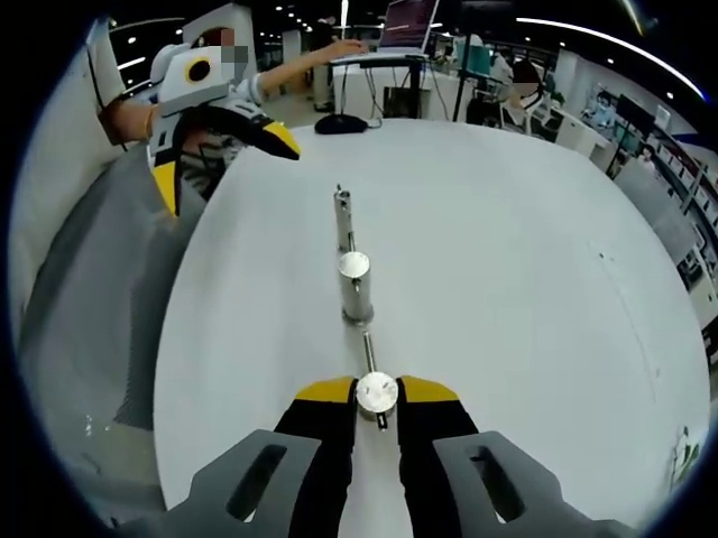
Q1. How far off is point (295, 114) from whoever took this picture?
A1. 283.0 cm

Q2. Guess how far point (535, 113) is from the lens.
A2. 215.2 cm

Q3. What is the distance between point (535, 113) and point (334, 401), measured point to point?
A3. 387.2 cm

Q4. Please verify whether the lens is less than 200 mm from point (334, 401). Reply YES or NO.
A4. YES

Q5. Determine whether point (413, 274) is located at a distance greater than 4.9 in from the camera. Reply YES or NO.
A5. YES

